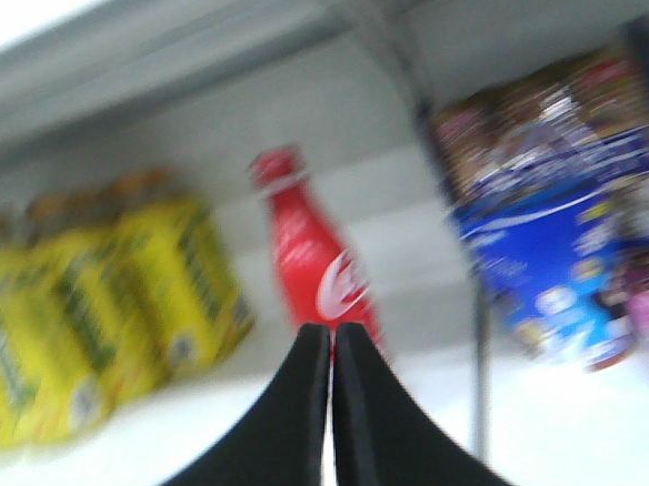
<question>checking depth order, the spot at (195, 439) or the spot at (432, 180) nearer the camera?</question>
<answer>The spot at (195, 439).</answer>
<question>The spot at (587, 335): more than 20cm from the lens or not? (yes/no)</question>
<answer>Yes.</answer>
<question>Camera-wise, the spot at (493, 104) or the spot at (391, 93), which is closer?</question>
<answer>The spot at (493, 104).</answer>
